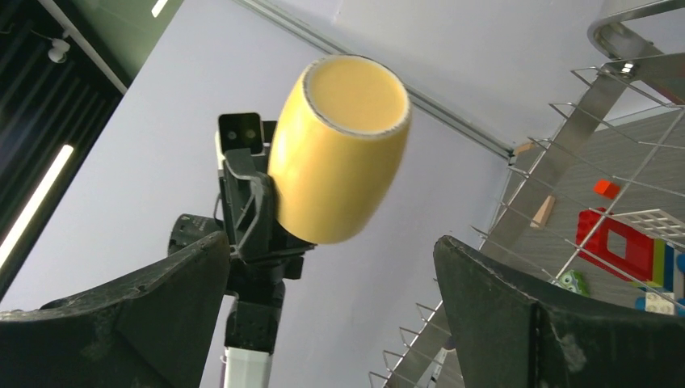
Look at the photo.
Prompt: How long is the yellow cup, as best you can tell (millimeters)?
Response: 114 millimetres

Prompt: How broad is the yellow cup (millimeters)?
Response: 70 millimetres

Prompt: So how far away from us is the yellow cup in this picture (millimeters)?
Response: 165 millimetres

